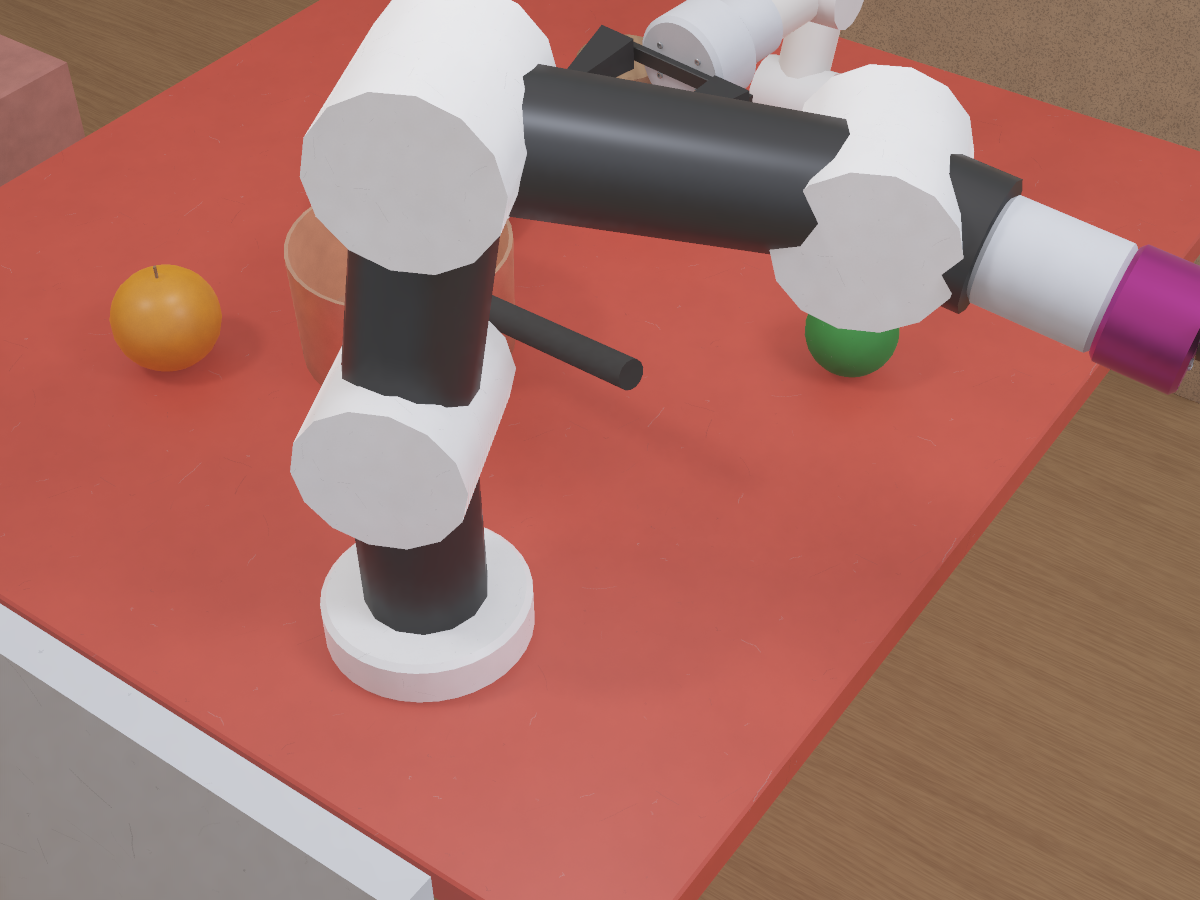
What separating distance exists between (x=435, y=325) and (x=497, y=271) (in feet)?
1.153

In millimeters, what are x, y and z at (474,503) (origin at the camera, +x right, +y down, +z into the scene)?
(-75, 32, 1046)

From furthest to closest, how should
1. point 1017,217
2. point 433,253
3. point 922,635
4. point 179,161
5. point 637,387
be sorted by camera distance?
point 922,635 → point 179,161 → point 637,387 → point 1017,217 → point 433,253

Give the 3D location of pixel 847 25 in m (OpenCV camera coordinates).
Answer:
(0.185, -0.317, 1.304)

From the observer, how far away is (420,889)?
67.9cm

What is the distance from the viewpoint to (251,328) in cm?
137.4

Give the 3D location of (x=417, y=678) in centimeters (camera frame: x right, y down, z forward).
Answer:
(-11.2, 14.0, 106.9)

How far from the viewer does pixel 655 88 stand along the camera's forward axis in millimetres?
900

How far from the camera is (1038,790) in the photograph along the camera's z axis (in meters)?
1.938

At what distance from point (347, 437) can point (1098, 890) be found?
1201 mm

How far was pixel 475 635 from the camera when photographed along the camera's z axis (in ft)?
3.556

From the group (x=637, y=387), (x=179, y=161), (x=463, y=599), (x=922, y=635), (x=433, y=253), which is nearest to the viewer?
(x=433, y=253)

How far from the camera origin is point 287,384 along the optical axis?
4.338ft

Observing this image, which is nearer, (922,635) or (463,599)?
(463,599)

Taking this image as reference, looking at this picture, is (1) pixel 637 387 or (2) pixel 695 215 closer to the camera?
(2) pixel 695 215

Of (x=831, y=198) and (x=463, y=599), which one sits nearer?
(x=831, y=198)

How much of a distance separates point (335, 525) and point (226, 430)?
1.007ft

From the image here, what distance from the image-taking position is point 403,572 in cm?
104.9

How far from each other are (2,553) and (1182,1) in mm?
1561

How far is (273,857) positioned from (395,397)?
0.310 m

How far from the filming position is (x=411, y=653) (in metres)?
1.074

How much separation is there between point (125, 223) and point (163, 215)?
1.27 inches

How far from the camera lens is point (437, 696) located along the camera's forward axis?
1082mm
